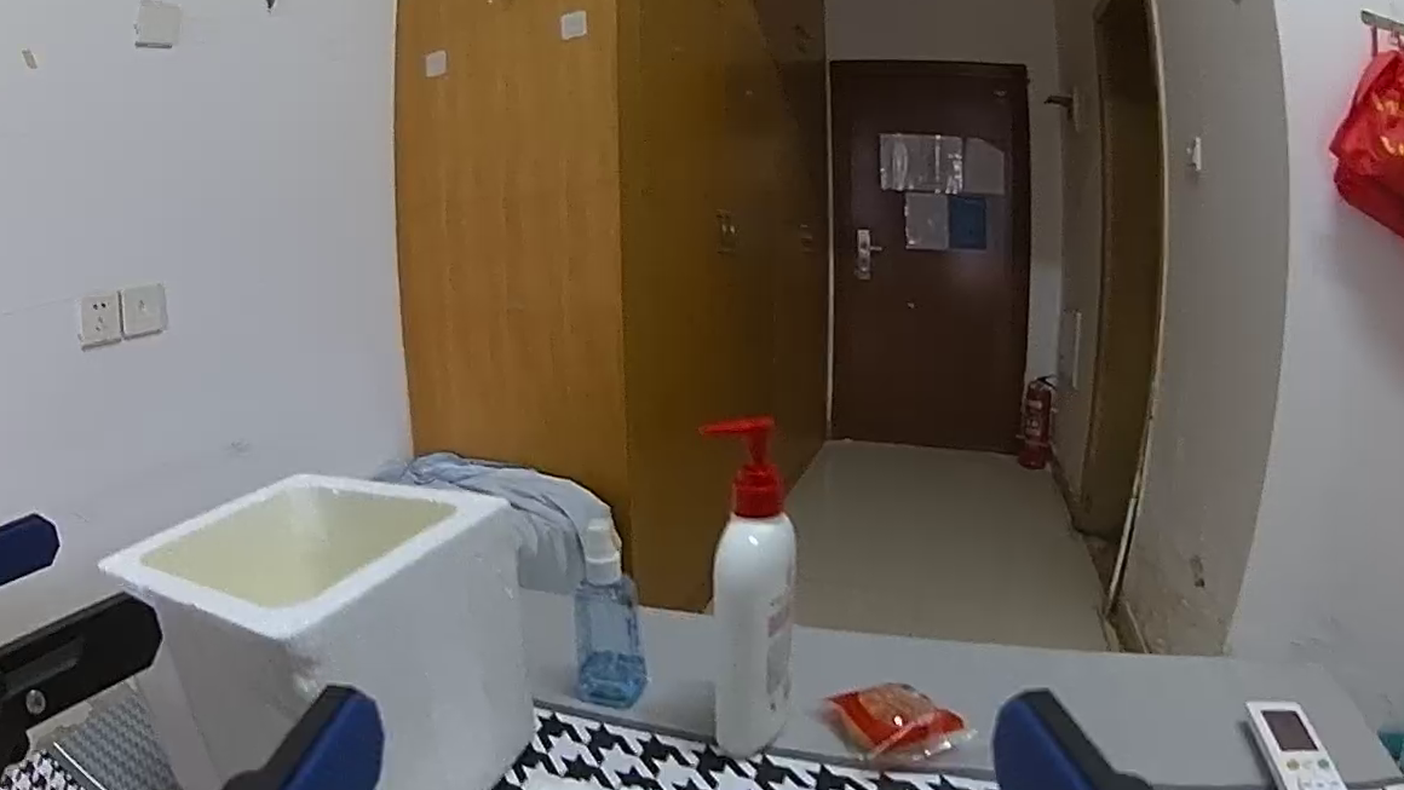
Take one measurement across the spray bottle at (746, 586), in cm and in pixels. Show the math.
Actual size ≈ 4.5 cm
Opposite edges: (713, 588), (793, 585)
Size in the image = √((793 - 713)² + (588 - 585)²) = 80 px
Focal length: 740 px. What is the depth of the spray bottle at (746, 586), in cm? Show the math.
Distance from the camera = focal length × actual size / size in the image = 740 × 4.5 / 80 = 41.6 cm
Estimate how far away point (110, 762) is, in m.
0.371
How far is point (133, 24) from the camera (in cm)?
82.4
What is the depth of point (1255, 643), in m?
1.092
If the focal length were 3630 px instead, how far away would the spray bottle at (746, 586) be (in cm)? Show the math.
Distance from the camera = focal length × actual size / size in the image = 3630 × 4.5 / 80 = 204.2 cm
